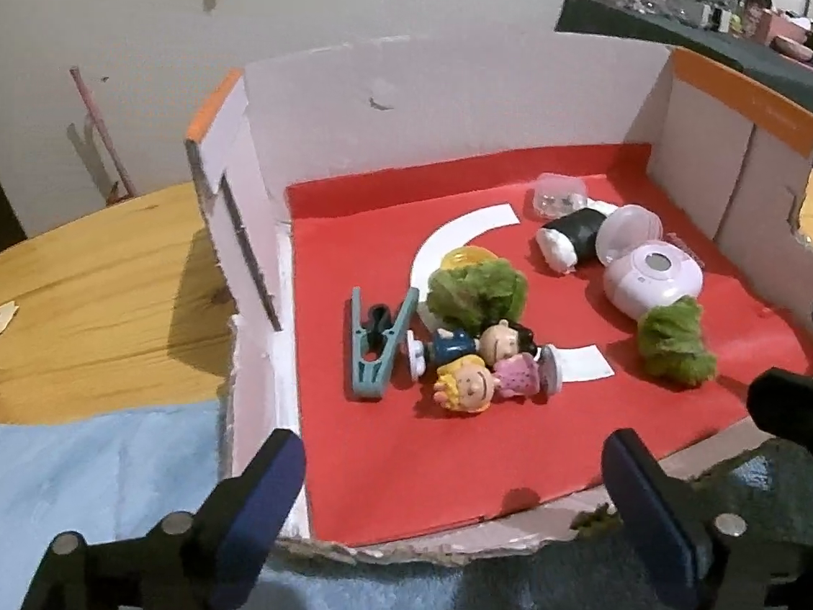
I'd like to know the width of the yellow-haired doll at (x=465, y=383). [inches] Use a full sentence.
The breadth of the yellow-haired doll at (x=465, y=383) is about 0.9 inches.
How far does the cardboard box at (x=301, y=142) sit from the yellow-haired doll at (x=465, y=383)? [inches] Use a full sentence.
The cardboard box at (x=301, y=142) lies at a distance from the yellow-haired doll at (x=465, y=383) of about 6.5 inches.
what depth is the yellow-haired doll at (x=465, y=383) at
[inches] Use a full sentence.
Along the camera's viewing axis, the yellow-haired doll at (x=465, y=383) is 6.3 inches out.
